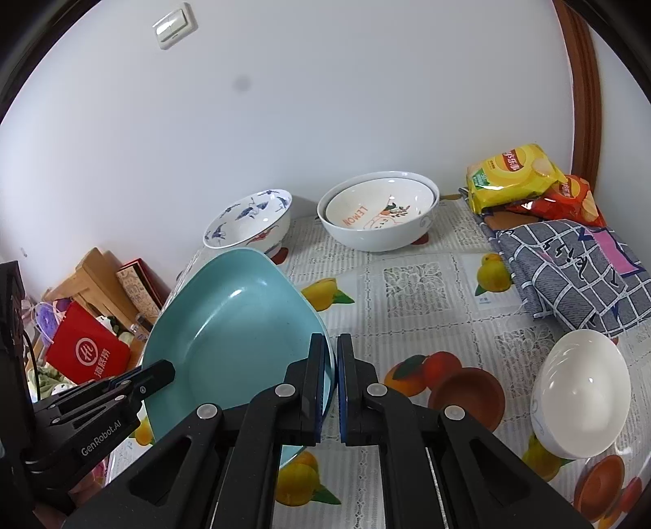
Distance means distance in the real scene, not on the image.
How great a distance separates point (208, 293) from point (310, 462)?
18.4 cm

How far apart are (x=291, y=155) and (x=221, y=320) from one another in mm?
381

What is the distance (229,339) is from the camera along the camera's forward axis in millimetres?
164

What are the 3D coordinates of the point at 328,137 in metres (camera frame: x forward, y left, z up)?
(0.414, 0.003, 0.260)

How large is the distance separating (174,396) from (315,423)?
0.14m

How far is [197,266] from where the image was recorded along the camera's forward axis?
20.00 inches

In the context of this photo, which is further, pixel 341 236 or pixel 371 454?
pixel 341 236

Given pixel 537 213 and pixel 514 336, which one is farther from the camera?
pixel 537 213

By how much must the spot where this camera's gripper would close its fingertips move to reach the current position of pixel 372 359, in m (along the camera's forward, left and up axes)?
(0.132, -0.044, -0.052)

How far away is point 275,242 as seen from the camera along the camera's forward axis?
411 millimetres

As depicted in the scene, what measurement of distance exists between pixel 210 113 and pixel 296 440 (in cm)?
54.1

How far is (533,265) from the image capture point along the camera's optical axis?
219 mm

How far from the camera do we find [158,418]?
0.412 feet

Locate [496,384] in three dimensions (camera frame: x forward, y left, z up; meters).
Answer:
(0.172, -0.148, -0.095)

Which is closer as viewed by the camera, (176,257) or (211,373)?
(211,373)

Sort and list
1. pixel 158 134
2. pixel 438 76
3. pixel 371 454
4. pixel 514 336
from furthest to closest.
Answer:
1. pixel 158 134
2. pixel 438 76
3. pixel 514 336
4. pixel 371 454

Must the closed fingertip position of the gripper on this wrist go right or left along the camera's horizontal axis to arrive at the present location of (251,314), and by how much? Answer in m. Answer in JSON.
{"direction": "left", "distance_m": 0.056}

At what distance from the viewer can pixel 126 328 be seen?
2.499 feet

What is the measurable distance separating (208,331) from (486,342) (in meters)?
0.27

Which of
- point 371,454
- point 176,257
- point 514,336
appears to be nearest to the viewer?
point 371,454

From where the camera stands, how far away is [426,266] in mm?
326

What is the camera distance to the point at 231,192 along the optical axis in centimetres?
50.1

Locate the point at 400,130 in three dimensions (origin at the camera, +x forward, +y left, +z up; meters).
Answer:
(0.391, -0.129, 0.270)

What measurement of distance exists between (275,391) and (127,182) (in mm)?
725

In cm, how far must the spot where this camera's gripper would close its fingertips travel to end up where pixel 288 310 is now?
3.9

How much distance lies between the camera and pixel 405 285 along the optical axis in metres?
0.32

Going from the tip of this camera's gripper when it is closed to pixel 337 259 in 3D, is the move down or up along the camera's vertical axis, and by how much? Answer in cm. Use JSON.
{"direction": "up", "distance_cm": 6.6}
